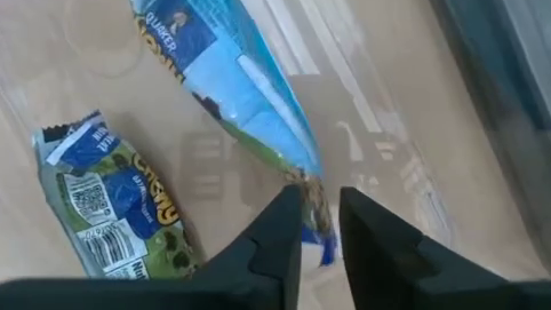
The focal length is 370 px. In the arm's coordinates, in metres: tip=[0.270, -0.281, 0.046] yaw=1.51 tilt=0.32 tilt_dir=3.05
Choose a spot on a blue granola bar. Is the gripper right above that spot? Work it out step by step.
Blue granola bar: pixel (226, 72)
Going straight down, the gripper lands at: (303, 181)
Offset right in the image: about -0.029 m
Offset up in the image: about 0.043 m
Image right, in the arm's axes = (cos(yaw), sin(yaw)) = (cos(1.51), sin(1.51)) = (0.061, 0.998)
Image up, in the arm's axes = (-sin(yaw), cos(yaw)) = (-0.998, 0.061)
Move = offset right * image right + offset up * image up = -0.029 * (0.061, 0.998) + 0.043 * (-0.998, 0.061) = (-0.045, -0.026) m
New position = tip + move = (0.270, -0.281) + (-0.045, -0.026) = (0.225, -0.307) m
Distance to move = sqrt((-0.045)^2 + (-0.026)^2) = 0.052 m
Lined up (within 0.02 m)? 0.052 >= 0.02, so no
